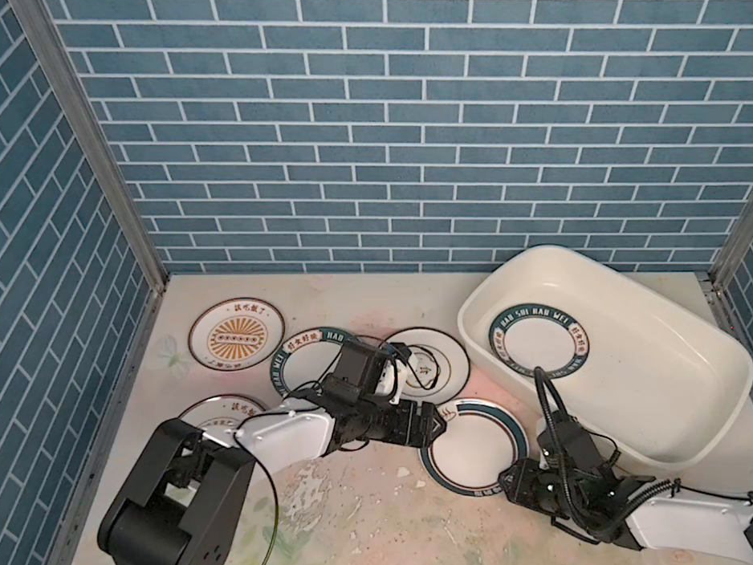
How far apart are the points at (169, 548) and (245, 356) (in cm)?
64.0
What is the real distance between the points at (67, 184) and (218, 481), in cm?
72.2
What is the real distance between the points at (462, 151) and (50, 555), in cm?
93.8
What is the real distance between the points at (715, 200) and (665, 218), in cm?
9.3
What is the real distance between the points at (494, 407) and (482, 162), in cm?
43.7
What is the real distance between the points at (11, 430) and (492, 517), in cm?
70.0
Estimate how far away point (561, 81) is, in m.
0.948
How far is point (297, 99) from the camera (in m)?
0.971
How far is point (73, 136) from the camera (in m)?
0.980
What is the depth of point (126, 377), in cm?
113.2
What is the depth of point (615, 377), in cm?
107.3
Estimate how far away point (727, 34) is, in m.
0.895
